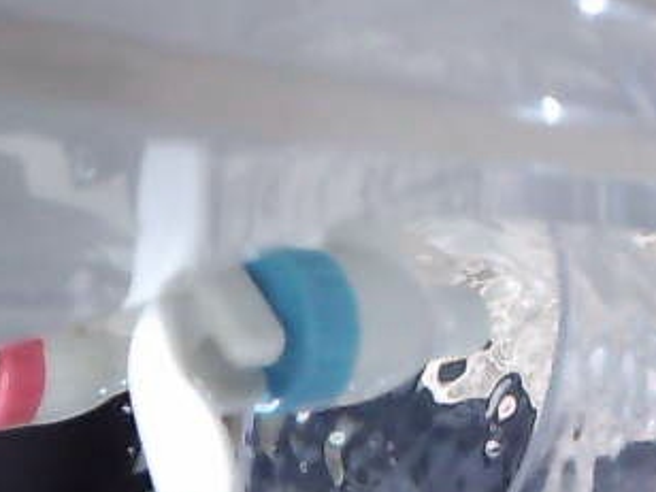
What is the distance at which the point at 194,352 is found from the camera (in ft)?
0.41

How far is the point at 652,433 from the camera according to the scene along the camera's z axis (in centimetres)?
13.9

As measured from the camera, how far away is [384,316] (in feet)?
0.47

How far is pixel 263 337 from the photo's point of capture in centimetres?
12.9

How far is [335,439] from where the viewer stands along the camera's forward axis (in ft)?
0.64

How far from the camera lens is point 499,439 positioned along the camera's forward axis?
0.676 feet

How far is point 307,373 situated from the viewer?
134 mm

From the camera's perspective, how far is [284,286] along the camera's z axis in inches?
5.29

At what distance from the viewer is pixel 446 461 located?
20.1 cm
